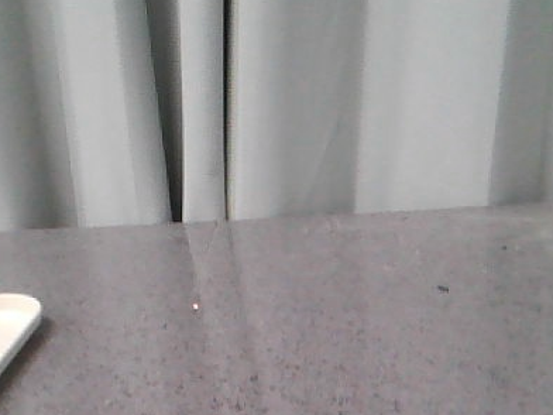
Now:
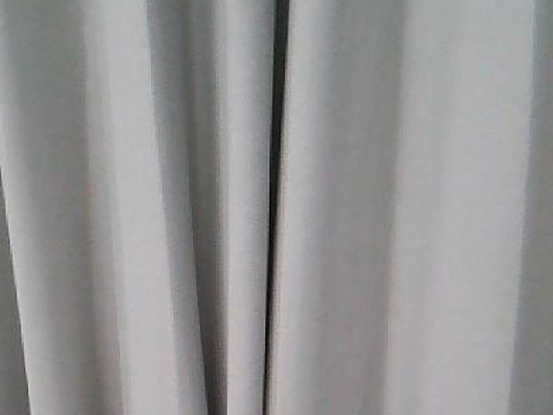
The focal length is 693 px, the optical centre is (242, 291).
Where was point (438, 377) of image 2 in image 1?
[419, 82]
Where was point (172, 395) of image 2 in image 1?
[119, 108]
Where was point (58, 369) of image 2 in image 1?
out of view
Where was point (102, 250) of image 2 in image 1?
out of view
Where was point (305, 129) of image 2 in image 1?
out of view
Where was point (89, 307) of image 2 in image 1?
[19, 11]
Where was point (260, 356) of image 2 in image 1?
[217, 56]
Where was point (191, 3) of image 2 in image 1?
out of view
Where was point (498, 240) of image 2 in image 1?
out of view
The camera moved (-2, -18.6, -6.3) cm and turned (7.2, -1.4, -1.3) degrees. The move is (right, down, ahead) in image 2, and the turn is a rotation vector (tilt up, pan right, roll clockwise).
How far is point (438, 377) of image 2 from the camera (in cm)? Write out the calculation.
In image 1: (419, 82)
Lens distortion: small
Corrected for the turn = (419, 82) rotated by (-7.2, 1.4, 1.3) degrees = (435, 177)
Disparity in y = 177 - 377 = -200 px
Pixels from centre = 177 - 291 = -114 px
Depth = (focal length * move down - pixels from centre * move ahead) / disparity = (693 * (-18.6) - (-114) * (-6.3)) / (-200) = (-12889.8 - 718.2) / (-200) = -13608 / (-200) = 68.0 cm
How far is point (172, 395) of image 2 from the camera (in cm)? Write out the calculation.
In image 1: (119, 108)
Lens distortion: small
Corrected for the turn = (119, 108) rotated by (-7.2, 1.4, 1.3) degrees = (142, 197)
Disparity in y = 197 - 395 = -198 px
Pixels from centre = 197 - 291 = -94 px
Depth = (focal length * move down - pixels from centre * move ahead) / disparity = (693 * (-18.6) - (-94) * (-6.3)) / (-198) = (-12889.8 - 592.2) / (-198) = -13482 / (-198) = 68.1 cm
